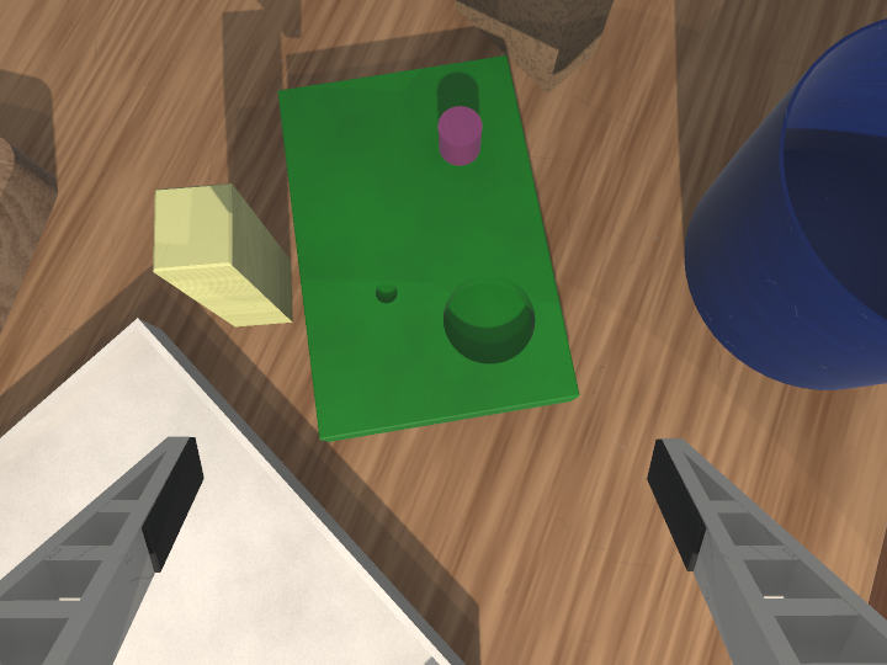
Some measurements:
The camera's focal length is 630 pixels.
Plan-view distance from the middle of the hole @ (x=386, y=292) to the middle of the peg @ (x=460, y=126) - 0.070 metres
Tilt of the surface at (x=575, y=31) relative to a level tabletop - 90 deg
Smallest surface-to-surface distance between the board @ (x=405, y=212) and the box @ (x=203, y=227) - 0.007 metres
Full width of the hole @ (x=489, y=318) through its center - 0.036 metres
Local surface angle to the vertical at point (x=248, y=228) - 0 deg
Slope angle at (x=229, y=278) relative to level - 90 deg
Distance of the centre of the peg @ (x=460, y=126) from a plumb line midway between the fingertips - 0.130 metres
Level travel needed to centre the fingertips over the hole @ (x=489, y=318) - 0.059 metres
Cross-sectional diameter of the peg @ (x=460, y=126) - 0.017 metres
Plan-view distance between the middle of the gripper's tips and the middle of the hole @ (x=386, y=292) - 0.070 metres
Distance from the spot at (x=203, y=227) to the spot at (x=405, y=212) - 0.086 metres
